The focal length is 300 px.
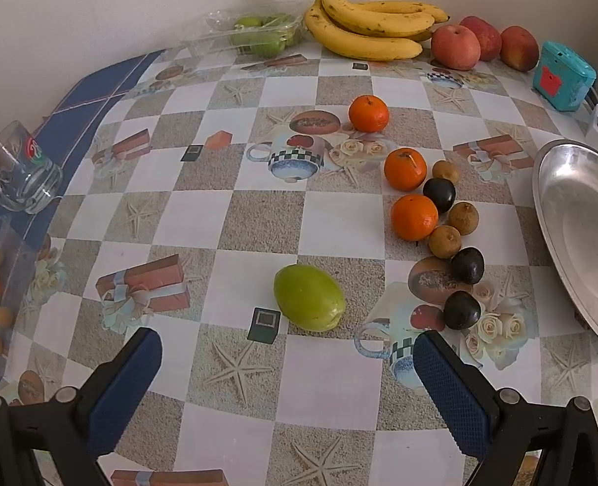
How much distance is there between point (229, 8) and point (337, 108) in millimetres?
327

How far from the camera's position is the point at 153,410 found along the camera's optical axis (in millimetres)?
180

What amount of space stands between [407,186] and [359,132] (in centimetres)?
8.9

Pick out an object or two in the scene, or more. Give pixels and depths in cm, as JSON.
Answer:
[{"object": "patterned tablecloth", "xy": [230, 210], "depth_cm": 25.6}]

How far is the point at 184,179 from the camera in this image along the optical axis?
28.2 cm

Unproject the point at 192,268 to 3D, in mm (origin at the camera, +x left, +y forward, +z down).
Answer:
(85, 232, 21)

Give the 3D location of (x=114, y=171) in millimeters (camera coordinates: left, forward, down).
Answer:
(218, 305, -85)

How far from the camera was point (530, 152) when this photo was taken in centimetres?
25.3

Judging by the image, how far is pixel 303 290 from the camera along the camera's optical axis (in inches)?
7.11

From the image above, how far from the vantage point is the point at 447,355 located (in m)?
0.086

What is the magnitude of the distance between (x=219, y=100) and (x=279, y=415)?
1.110 ft

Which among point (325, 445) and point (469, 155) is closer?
point (325, 445)

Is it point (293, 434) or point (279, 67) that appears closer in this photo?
point (293, 434)

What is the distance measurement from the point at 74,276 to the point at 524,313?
1.319 feet

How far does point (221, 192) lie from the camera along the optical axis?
0.267m

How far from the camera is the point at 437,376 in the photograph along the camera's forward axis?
8.6 centimetres

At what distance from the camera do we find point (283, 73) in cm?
34.7

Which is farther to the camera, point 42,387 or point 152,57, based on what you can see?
point 152,57
